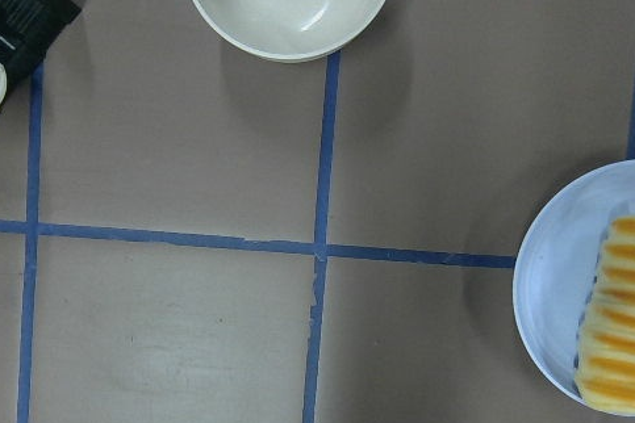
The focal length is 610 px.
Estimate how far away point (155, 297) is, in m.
0.50
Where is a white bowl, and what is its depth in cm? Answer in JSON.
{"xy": [288, 15], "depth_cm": 47.4}
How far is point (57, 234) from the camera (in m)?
0.50
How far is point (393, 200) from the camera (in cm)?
49.2
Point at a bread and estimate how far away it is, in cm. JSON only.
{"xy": [626, 342], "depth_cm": 45.0}
